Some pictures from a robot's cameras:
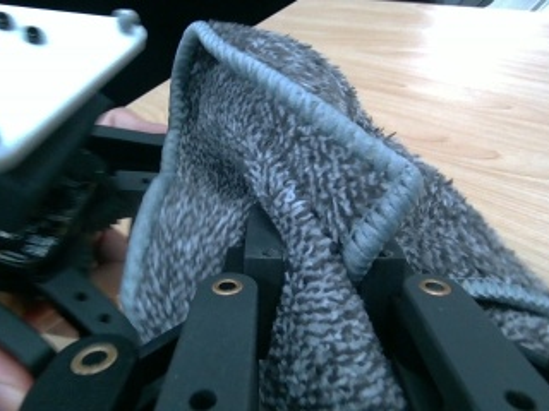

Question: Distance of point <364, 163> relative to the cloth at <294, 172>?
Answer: 16 millimetres

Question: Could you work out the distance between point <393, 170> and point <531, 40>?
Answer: 412 millimetres

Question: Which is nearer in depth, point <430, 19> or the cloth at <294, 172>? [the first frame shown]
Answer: The cloth at <294, 172>

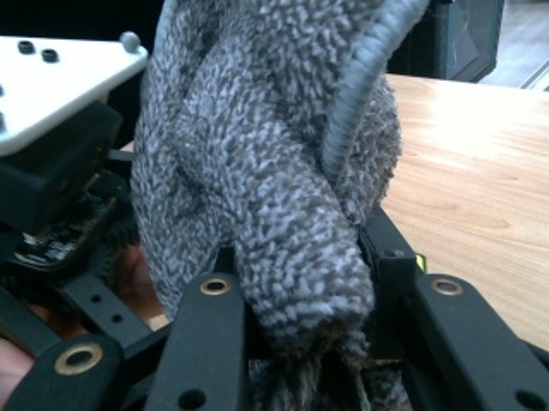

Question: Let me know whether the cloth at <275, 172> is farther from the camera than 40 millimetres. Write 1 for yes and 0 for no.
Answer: 1

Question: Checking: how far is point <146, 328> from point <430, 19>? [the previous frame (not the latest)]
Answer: 502 millimetres

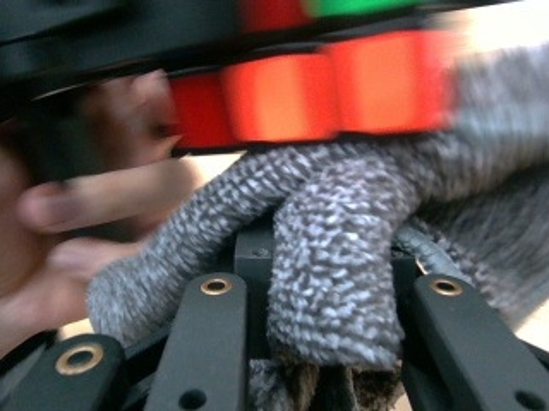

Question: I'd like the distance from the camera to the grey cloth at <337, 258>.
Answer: 82 millimetres

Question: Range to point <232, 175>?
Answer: 101 millimetres

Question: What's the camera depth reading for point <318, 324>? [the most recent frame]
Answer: 80 millimetres

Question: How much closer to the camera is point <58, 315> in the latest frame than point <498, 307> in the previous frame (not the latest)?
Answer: 92 millimetres

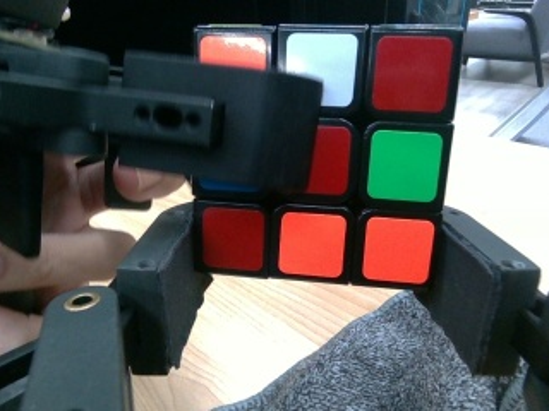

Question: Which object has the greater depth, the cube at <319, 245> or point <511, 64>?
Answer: Point <511, 64>

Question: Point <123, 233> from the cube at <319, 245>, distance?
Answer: 98 millimetres

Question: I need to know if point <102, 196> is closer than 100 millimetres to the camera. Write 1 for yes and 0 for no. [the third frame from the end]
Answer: 0

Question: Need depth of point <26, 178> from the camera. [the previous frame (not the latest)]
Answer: 109 millimetres

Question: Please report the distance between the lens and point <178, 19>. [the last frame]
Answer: 1206 millimetres

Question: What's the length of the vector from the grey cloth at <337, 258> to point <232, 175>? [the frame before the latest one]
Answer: 37 millimetres

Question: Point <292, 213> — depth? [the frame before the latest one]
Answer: 92 millimetres

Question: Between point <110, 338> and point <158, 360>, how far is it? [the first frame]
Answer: 10 millimetres

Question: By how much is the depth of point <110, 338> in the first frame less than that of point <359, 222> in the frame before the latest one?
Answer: 23 millimetres

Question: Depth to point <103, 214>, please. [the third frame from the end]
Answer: 135 millimetres

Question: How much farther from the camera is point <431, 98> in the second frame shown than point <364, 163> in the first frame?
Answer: 409 millimetres

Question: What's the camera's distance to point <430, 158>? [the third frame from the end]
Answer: 387 millimetres

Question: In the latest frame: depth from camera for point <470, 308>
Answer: 74 millimetres

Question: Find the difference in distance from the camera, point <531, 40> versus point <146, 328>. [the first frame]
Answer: 274 millimetres

